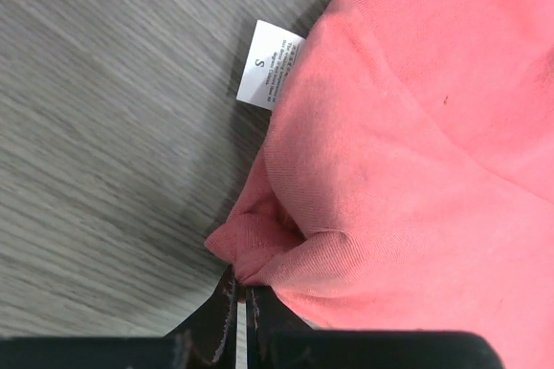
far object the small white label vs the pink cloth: the pink cloth
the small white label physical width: 1.7 cm
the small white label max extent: 2.7 cm
